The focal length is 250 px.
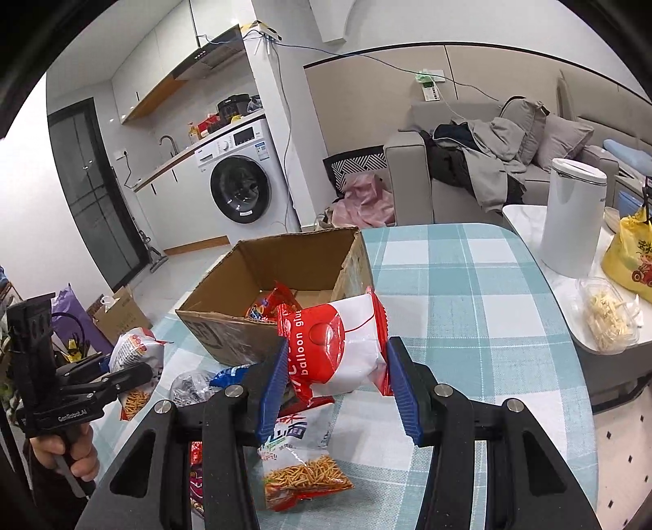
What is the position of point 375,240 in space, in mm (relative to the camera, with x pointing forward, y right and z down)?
(499, 77, -84)

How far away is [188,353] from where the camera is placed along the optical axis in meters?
0.36

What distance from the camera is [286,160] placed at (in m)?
1.50

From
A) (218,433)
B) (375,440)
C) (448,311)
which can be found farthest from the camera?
(448,311)

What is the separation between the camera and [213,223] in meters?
2.03

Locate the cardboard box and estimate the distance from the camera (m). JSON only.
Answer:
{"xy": [285, 265], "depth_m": 0.377}

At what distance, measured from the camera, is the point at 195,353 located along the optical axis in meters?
0.35

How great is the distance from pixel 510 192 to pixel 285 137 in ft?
4.43

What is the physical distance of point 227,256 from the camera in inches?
13.89

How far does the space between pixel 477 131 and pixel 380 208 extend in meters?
0.90

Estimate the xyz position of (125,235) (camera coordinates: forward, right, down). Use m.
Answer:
(2.009, -2.382, -0.526)

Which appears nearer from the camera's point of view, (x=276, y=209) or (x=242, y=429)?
(x=242, y=429)

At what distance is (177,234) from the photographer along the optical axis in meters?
2.24

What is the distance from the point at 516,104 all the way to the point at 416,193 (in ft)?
3.47

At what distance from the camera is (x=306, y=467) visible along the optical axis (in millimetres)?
148

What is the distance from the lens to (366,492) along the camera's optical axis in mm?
157

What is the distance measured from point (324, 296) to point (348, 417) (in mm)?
194

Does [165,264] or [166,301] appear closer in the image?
[166,301]
